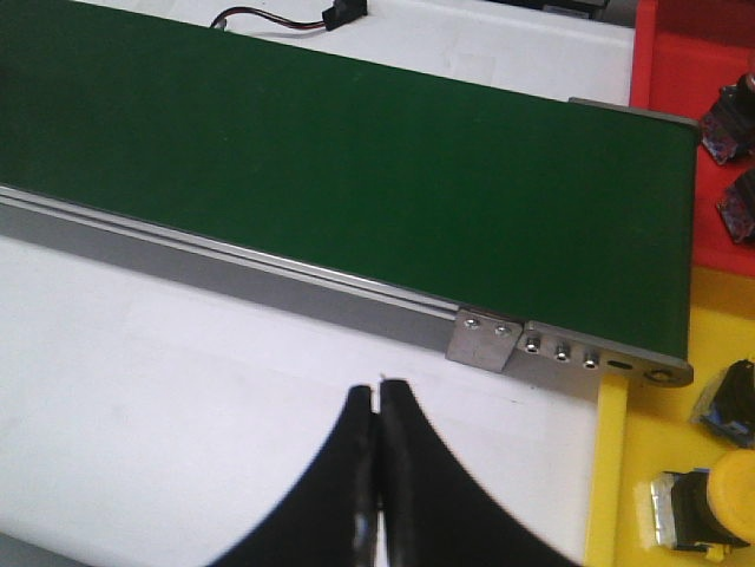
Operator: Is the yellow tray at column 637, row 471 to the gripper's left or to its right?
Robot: Right!
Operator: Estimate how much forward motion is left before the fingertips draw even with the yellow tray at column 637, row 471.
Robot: 0.162 m more.
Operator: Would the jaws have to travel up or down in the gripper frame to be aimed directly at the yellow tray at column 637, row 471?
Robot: Move down.
